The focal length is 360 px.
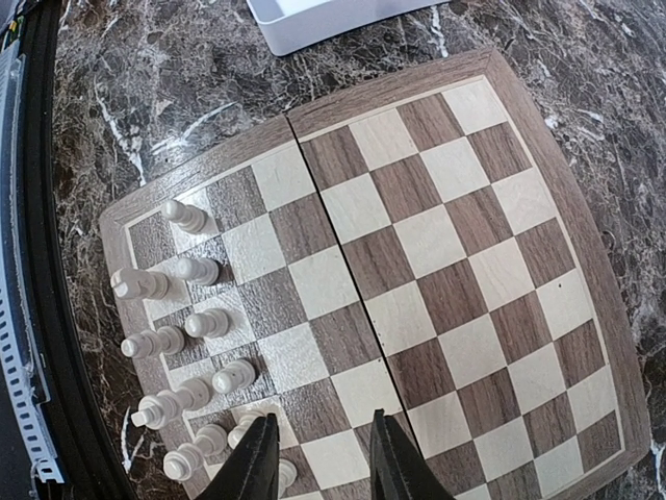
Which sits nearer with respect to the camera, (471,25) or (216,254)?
(216,254)

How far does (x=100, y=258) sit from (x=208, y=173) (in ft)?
0.382

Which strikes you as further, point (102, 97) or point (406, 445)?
point (102, 97)

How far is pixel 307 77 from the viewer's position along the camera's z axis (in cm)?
22.7

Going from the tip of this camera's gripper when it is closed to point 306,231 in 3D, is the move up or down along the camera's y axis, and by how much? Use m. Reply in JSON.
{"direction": "up", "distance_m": 0.062}

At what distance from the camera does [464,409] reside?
0.532ft

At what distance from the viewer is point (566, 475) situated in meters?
0.146

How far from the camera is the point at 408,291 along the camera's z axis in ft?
0.572

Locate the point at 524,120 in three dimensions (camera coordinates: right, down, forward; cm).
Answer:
(11.9, -7.7, 17.8)

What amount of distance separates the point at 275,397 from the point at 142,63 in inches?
11.16

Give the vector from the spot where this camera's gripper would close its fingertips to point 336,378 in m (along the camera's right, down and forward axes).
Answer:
(0.006, 0.013, 0.080)

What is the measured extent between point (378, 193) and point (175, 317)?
132 millimetres

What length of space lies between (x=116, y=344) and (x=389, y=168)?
21.7 cm

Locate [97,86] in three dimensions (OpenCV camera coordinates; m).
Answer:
(-0.206, -0.149, 0.257)

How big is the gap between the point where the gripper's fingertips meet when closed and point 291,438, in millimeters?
93

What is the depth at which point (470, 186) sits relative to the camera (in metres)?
0.177

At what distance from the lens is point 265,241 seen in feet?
0.616

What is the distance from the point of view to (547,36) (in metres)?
0.207

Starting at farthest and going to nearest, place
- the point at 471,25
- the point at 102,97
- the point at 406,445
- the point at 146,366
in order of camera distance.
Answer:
the point at 102,97 > the point at 471,25 > the point at 146,366 > the point at 406,445

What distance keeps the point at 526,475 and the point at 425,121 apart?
0.686 feet

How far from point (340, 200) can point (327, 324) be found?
0.064 m

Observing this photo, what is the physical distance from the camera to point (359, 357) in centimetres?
17.3

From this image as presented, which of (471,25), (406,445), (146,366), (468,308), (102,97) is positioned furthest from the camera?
(102,97)

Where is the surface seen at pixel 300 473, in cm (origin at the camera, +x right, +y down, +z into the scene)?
(-1.3, 12.1, 16.9)

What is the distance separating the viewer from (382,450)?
79 mm

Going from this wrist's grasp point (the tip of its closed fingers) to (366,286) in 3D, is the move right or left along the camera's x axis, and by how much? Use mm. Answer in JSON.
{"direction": "right", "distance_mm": 21}

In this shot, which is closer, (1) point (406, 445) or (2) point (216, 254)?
(1) point (406, 445)
